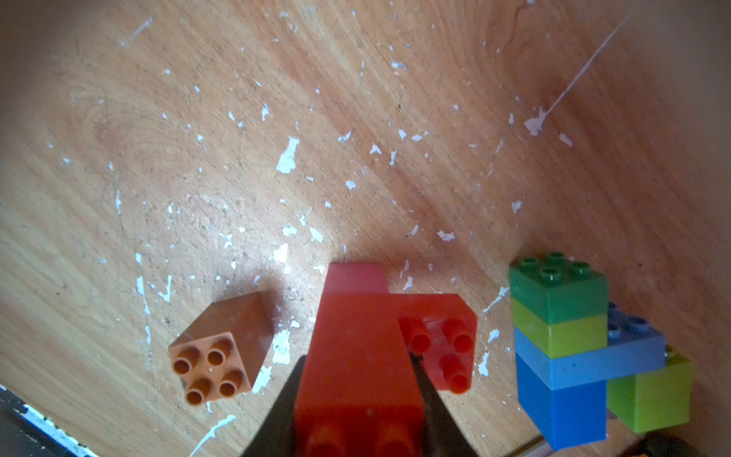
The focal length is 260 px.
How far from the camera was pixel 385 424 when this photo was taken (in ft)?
0.20

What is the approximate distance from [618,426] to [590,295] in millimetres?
136

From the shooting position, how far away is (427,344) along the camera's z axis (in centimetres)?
9.7

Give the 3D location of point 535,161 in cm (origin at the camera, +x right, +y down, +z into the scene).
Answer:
(10.2, -3.3, 14.7)

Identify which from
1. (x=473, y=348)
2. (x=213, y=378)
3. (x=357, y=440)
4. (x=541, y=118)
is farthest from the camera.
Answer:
(x=541, y=118)

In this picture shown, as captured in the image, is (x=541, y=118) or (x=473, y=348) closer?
(x=473, y=348)

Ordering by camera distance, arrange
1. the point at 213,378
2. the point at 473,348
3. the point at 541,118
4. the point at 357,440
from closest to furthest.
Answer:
the point at 357,440
the point at 473,348
the point at 213,378
the point at 541,118

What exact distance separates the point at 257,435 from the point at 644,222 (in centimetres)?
22.6

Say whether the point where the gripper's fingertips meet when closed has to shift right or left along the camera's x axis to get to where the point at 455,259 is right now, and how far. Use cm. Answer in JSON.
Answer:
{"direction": "right", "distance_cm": 5.8}

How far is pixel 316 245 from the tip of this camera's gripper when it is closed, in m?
0.07

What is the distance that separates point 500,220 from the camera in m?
0.15

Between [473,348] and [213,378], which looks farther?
[213,378]

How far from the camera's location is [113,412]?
0.17 m

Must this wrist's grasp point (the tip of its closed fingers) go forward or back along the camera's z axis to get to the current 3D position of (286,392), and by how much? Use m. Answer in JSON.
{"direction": "back", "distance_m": 0.019}

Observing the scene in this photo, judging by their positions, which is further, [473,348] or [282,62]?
[282,62]

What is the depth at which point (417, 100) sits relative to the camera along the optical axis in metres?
0.14

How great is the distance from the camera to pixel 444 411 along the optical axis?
0.226 ft

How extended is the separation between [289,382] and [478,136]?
0.14 metres

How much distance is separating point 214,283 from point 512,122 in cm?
19.3

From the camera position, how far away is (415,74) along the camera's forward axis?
136 millimetres

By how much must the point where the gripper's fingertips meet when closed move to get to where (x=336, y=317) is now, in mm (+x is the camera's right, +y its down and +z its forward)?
(-9, -18, 0)

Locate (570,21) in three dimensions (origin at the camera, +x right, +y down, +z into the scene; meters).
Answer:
(0.112, -0.099, 0.134)

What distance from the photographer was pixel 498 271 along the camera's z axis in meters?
0.16

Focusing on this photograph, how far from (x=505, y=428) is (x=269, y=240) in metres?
0.20

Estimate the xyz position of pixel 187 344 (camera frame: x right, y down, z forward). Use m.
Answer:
(-0.080, 0.052, 0.120)

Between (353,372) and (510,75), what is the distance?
0.511 feet

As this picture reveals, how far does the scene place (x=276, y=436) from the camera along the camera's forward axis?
6.3 cm
